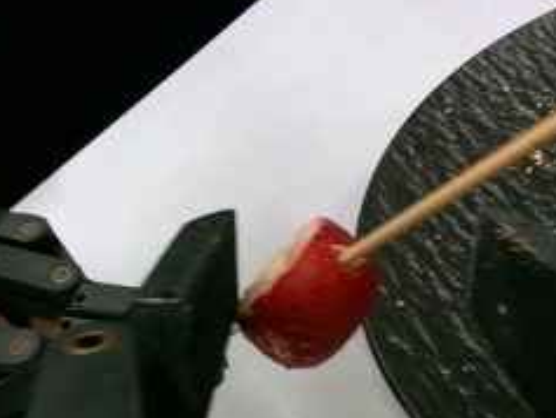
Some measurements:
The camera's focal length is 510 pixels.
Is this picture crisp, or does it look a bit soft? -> A bit soft and grainy
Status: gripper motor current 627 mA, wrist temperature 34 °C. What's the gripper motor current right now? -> The gripper motor current is 627 mA.
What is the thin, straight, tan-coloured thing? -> A wooden skewer
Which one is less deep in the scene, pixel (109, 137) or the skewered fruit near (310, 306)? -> The skewered fruit near (310, 306), it seems.
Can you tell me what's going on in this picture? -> A piece of red fruit on a wooden skewer sits between the black jaws of a gripper, above a white surface and beside a round, dark textured plate.
